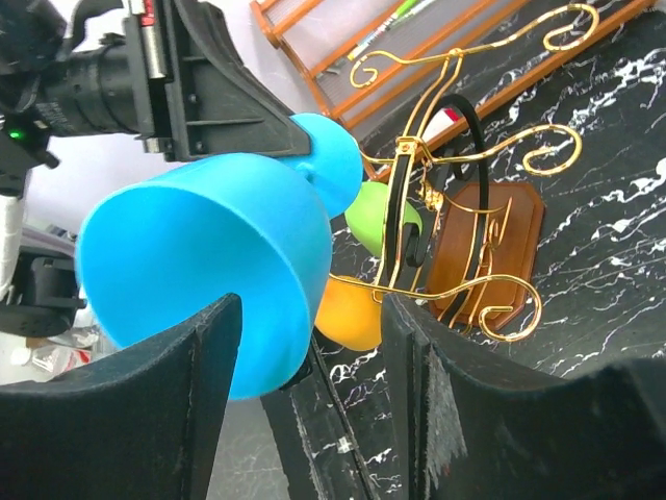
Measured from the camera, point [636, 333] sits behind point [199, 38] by 212 millimetres.
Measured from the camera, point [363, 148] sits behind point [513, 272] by 251 millimetres.
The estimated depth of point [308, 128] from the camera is 264 millimetres.
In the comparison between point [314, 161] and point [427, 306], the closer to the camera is point [314, 161].
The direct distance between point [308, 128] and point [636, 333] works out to 438 millimetres.
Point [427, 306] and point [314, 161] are 388 millimetres apart.
